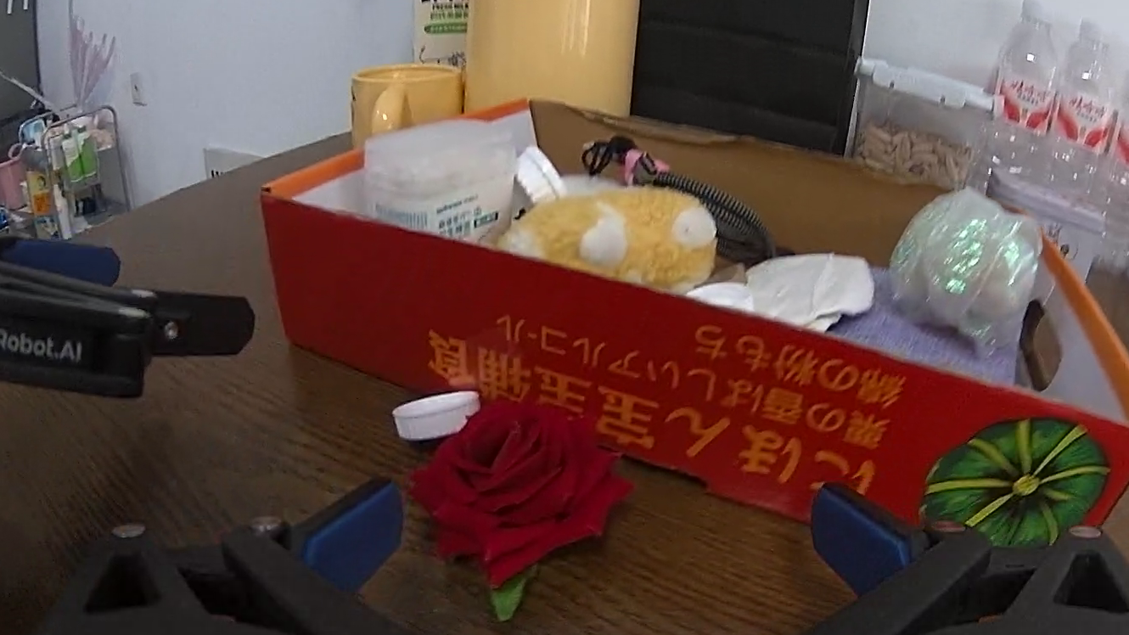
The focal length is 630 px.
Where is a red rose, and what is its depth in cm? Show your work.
Location: (525, 480)
Opposite edges: (434, 526), (596, 442)
Apparent size = sqrt((596 - 434)^2 + (526 - 442)^2) = 182 px
True size ≈ 5.1 cm
Distance from the camera = focal length * true size / apparent size = 630 * 5.1 / 182 = 17.7 cm
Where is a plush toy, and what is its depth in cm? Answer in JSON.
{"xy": [638, 235], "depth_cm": 26.0}
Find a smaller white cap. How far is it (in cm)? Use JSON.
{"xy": [426, 419], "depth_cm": 19.0}
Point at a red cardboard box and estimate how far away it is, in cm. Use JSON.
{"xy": [761, 407], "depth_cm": 17.5}
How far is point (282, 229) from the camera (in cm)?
22.0
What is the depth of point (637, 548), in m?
0.181
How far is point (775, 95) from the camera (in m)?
0.498
